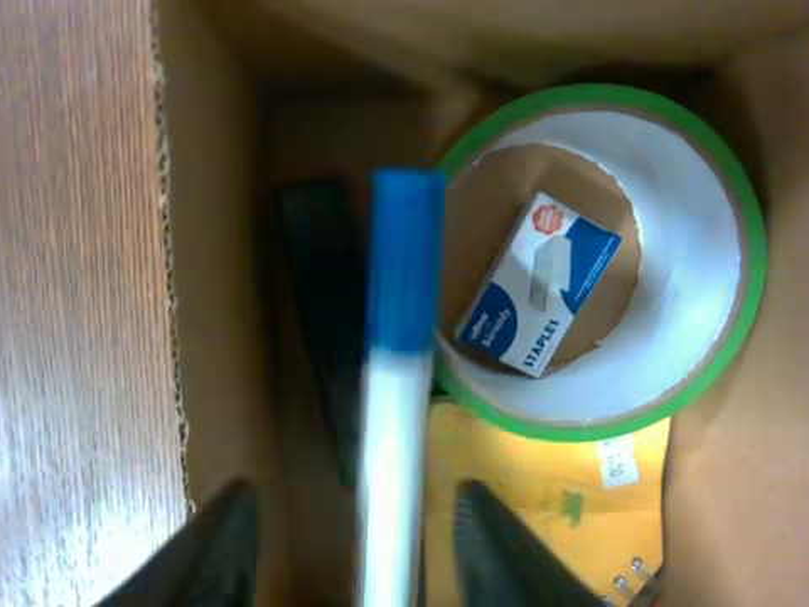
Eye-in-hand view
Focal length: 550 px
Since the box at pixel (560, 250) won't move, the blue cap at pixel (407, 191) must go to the right in the image to meet it.
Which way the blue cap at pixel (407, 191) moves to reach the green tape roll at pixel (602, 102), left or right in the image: right.
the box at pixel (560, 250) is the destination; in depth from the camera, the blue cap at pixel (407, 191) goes farther
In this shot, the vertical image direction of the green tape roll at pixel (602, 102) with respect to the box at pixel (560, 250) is up.
